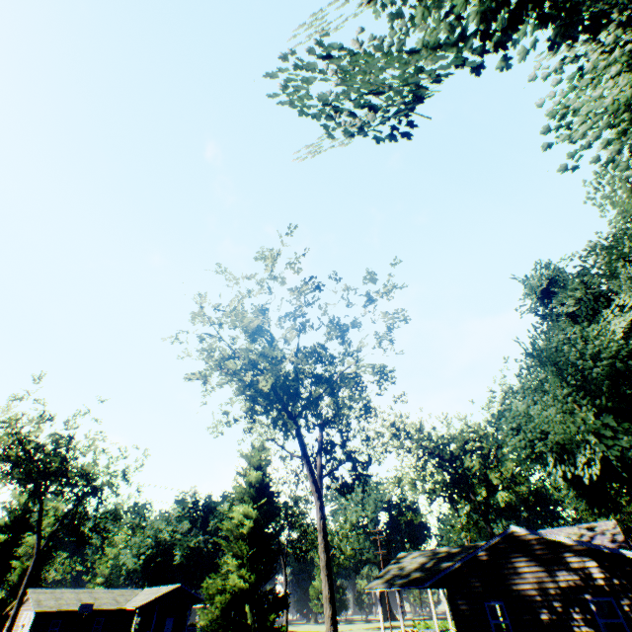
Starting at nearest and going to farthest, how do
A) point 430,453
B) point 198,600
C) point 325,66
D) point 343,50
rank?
1. point 343,50
2. point 325,66
3. point 430,453
4. point 198,600

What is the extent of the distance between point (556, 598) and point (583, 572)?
1.91 m

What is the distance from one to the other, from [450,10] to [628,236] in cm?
1962

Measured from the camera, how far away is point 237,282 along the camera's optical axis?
1941cm

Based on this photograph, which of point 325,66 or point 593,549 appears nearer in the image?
point 325,66

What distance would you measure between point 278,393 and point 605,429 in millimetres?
22806

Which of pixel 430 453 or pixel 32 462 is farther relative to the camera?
pixel 430 453

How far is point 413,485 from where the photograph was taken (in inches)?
1756

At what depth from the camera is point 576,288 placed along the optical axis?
23266 millimetres

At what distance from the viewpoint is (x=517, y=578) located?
56.6 ft

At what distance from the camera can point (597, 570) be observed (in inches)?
611

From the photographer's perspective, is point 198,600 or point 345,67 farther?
point 198,600

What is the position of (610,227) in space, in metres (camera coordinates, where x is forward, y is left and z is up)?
(21.41, -19.97, 5.99)

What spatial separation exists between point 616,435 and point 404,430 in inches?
959

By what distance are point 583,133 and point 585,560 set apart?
1976cm

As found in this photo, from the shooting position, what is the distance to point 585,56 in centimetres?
1128

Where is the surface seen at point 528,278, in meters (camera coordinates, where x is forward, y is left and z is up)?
(26.56, -17.89, 3.11)

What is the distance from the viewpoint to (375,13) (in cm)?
644

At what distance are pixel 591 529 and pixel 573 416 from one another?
39.4m

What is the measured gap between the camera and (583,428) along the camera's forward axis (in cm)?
2116

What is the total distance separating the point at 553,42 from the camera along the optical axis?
7.12 m

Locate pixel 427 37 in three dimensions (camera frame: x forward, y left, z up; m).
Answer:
(7.93, -2.79, 7.00)

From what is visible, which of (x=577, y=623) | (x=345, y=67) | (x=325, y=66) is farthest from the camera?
(x=577, y=623)
